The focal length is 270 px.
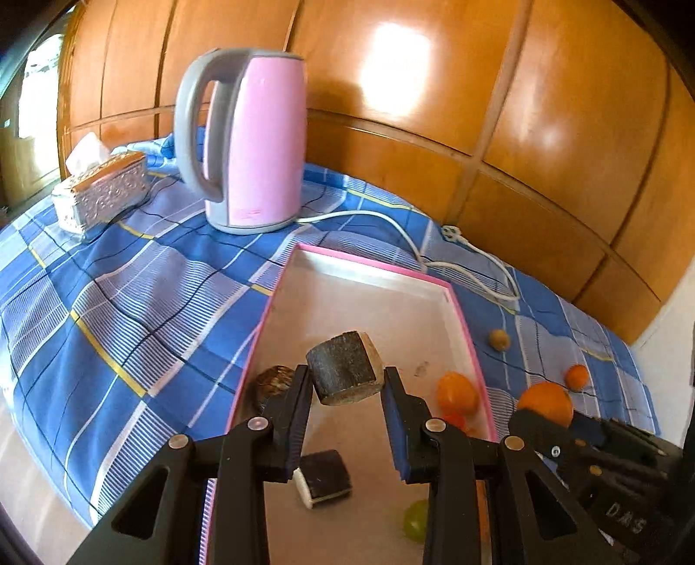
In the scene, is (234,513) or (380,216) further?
(380,216)

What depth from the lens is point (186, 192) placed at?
38.5 centimetres

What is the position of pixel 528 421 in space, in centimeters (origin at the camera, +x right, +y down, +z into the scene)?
(10.1, 6.5, 11.0)

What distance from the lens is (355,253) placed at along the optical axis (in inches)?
13.06

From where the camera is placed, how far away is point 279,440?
7.3 centimetres

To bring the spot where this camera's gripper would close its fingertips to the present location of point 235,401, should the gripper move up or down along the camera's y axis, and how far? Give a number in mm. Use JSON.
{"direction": "down", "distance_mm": 24}

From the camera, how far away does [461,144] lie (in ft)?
1.225

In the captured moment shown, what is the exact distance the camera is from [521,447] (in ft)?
0.197

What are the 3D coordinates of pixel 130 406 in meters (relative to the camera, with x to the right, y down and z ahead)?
(-0.157, 0.076, 0.138)

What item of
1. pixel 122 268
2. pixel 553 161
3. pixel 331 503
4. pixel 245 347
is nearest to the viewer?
pixel 331 503

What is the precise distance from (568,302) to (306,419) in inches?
24.21

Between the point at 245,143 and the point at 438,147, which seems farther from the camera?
the point at 438,147

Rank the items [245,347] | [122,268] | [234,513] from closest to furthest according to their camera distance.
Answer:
[234,513]
[245,347]
[122,268]

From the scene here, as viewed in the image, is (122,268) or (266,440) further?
(122,268)

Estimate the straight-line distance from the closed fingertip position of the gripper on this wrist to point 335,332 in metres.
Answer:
0.112

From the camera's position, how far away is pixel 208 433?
150 mm

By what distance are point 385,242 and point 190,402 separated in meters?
0.297

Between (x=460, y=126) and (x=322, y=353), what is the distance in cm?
45.6

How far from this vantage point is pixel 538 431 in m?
0.101

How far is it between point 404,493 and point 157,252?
0.358 metres

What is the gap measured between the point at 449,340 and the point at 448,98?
1.289 ft

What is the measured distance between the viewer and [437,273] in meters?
0.332

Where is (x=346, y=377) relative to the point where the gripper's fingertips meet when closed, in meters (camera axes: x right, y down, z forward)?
(0.001, -0.007, -0.031)

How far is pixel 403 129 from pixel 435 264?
0.834 ft

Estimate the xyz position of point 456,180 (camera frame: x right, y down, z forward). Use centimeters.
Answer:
(20.2, -22.2, 41.7)

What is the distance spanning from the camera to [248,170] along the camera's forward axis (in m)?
0.270

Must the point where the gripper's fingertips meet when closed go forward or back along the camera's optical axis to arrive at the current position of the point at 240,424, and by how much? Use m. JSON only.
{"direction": "back", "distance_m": 0.055}
